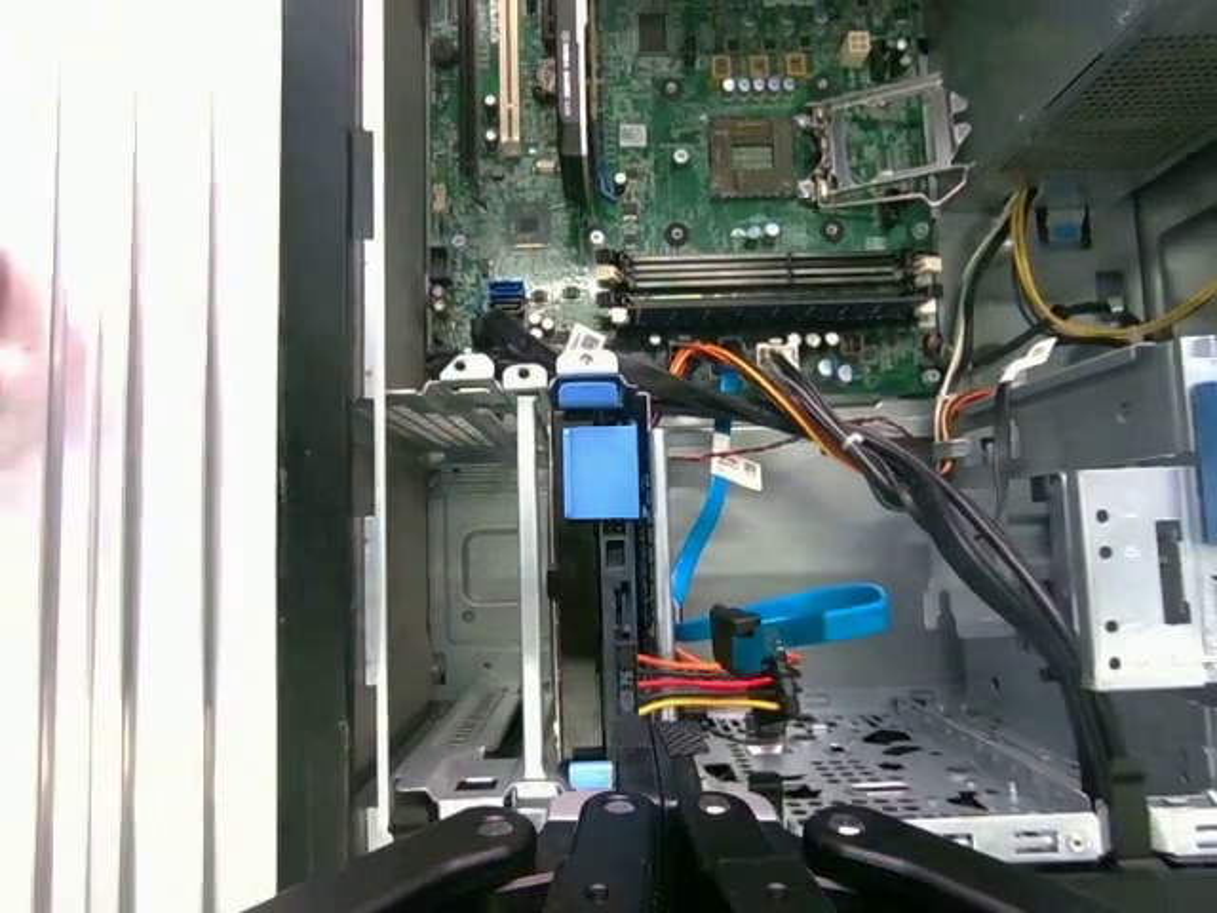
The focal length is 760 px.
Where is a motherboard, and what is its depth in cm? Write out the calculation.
Pixel: (660, 172)
Edges: (430, 197), (934, 197)
Apparent size = 934 - 430 = 504 px
Actual size ≈ 23.7 cm
Depth = focal length × actual size / apparent size = 760 × 23.7 / 504 = 35.7 cm
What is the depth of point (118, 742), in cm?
36.0
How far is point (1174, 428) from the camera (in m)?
0.216
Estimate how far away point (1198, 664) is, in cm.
20.4
